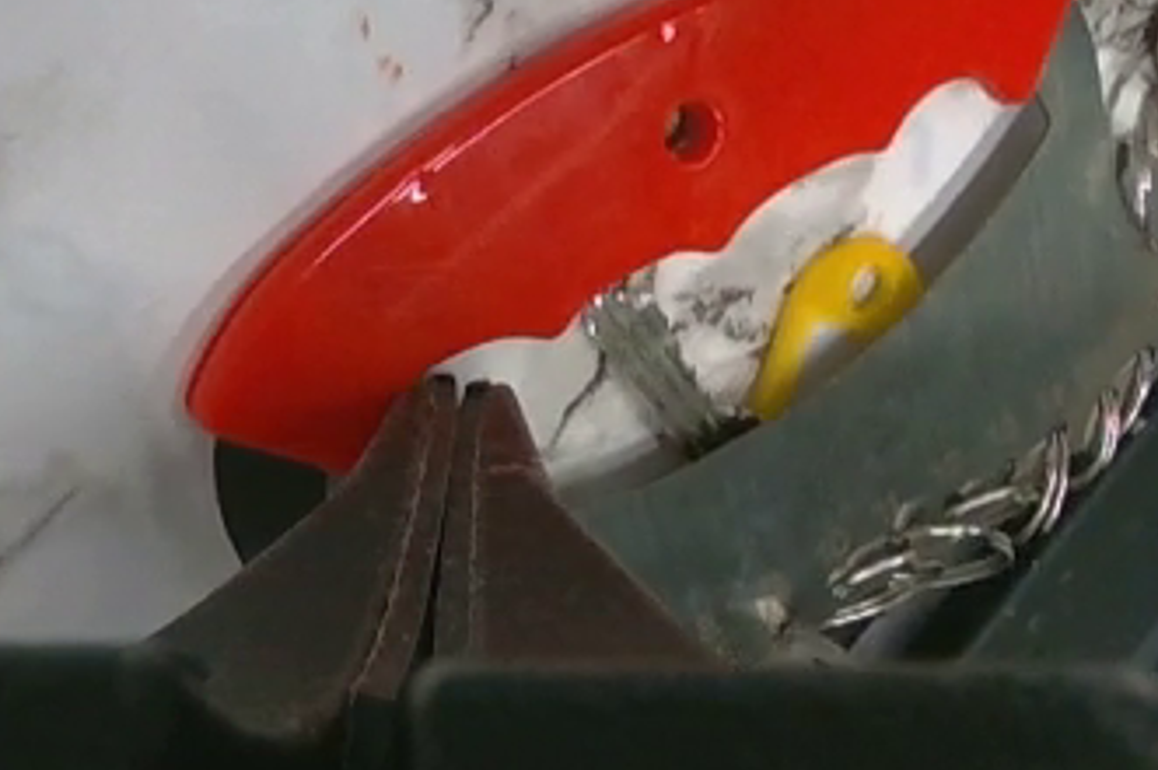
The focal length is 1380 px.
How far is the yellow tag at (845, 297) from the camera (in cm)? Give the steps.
True size ~ 2.4 cm
Edges: (760, 364), (904, 252)
Size in pixels = sqrt((904 - 760)**2 + (364 - 252)**2) = 182 px
Depth = focal length * true size / size in pixels = 1380 * 2.4 / 182 = 18.2 cm
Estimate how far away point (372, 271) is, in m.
0.140
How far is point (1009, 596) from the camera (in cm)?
22.6
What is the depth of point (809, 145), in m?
0.161
